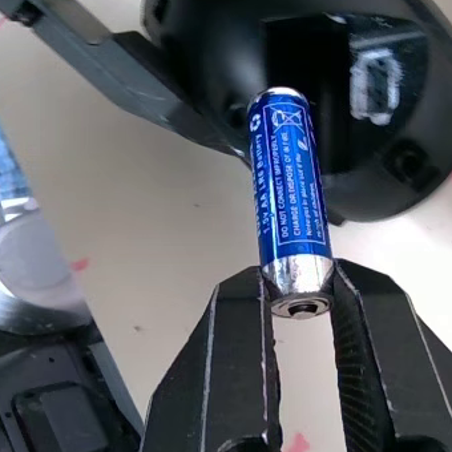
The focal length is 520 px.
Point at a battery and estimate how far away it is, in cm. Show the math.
Location: (289, 186)
Endpoints: (256, 207), (323, 198)
Size in the image = √((323 − 256)² + (207 − 198)²) = 68 px
True size ≈ 1.3 cm
Distance = focal length × true size / size in the image = 520 × 1.3 / 68 = 9.9 cm
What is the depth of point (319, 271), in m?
0.09
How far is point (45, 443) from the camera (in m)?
0.29
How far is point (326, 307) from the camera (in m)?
0.10
